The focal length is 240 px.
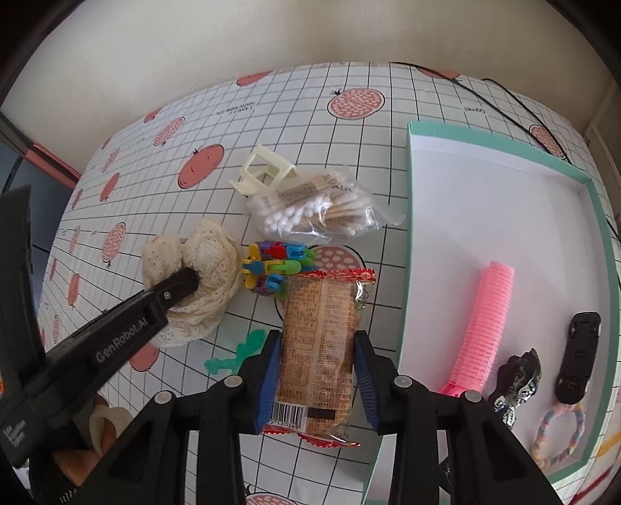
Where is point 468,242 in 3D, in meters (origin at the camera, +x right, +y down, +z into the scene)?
(0.114, -0.024, 0.150)

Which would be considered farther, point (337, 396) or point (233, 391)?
point (337, 396)

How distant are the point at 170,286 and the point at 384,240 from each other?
0.147 metres

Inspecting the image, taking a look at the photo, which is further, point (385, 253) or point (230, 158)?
point (230, 158)

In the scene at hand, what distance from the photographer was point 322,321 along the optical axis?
118 millimetres

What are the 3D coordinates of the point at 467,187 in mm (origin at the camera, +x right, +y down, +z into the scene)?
(127, -72, 159)

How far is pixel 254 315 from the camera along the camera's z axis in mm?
177

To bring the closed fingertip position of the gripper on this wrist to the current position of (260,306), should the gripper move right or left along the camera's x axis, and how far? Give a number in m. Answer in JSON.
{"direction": "left", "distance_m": 0.042}

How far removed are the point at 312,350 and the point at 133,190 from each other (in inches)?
14.54

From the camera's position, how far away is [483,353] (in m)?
0.108

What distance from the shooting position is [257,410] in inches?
2.69

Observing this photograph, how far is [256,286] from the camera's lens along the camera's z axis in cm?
15.1

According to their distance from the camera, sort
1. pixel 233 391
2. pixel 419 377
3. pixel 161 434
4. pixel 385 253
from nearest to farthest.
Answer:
pixel 161 434 < pixel 233 391 < pixel 419 377 < pixel 385 253

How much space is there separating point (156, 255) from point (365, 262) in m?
0.147

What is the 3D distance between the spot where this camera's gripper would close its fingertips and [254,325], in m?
0.065

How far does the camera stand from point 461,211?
0.156 m

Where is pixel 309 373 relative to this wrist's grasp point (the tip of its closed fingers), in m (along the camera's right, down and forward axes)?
(-0.004, 0.012, -0.019)

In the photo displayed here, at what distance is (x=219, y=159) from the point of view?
0.237 meters

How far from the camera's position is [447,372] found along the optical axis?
0.432ft

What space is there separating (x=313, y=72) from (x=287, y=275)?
31.1 cm

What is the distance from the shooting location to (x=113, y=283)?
0.773 ft

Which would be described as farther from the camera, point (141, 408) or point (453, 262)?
point (141, 408)

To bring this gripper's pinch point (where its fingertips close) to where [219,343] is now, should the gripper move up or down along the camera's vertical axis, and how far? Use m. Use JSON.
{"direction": "down", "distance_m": 0.019}

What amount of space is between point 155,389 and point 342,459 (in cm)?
18.7

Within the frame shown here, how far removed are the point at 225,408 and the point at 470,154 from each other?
247 mm

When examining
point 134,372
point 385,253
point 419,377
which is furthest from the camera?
point 134,372

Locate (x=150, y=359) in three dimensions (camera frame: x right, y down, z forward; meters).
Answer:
(-0.167, 0.086, 0.190)
